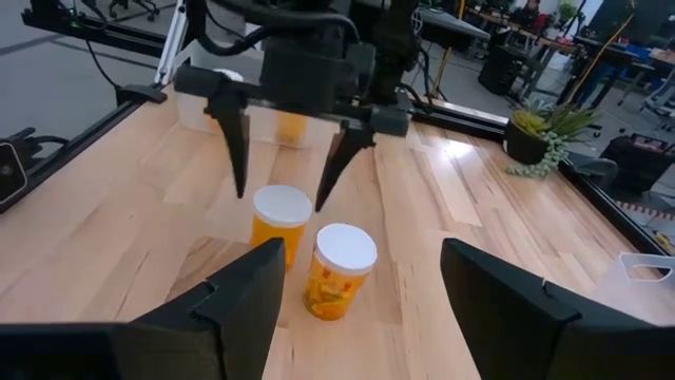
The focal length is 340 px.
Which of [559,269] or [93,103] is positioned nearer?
[559,269]

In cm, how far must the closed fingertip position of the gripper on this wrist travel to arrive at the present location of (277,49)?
15.8

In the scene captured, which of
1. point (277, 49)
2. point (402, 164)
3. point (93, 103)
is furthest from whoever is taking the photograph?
point (93, 103)

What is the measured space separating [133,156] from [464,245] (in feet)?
1.258

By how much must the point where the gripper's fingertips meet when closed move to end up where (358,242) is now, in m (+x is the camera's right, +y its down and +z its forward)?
(0.006, 0.017, 0.140)

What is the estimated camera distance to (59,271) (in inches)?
9.85

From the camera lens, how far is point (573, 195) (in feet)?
1.899

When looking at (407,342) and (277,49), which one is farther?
(407,342)

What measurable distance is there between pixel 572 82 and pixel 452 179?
444.3cm

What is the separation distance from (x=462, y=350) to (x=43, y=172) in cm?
40.8

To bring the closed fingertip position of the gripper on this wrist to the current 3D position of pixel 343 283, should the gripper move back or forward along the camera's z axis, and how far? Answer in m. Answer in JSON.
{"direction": "forward", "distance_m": 0.131}

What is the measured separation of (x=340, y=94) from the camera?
22.9 cm

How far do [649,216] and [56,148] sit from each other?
11.365 ft

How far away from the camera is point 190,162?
0.393 m

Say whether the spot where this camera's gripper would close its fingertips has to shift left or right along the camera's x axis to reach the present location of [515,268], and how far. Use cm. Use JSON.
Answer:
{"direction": "right", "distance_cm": 3.3}

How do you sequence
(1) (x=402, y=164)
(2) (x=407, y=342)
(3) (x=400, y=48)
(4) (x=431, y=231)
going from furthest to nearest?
(3) (x=400, y=48), (1) (x=402, y=164), (4) (x=431, y=231), (2) (x=407, y=342)

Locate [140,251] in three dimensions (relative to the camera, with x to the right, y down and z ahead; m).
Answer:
(-0.161, 0.048, 0.281)

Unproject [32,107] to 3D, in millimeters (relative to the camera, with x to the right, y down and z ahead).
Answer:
(-1579, -447, 1769)

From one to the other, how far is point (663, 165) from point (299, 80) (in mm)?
3569

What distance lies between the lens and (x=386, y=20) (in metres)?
0.563

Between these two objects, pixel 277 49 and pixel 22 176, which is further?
pixel 22 176

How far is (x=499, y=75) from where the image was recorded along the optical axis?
4332 mm

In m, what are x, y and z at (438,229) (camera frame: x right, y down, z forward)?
(0.122, 0.043, 0.407)

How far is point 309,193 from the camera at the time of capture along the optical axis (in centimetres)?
40.1

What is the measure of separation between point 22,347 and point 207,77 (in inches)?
9.71

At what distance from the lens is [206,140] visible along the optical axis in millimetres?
436

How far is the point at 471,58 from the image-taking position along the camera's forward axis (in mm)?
5158
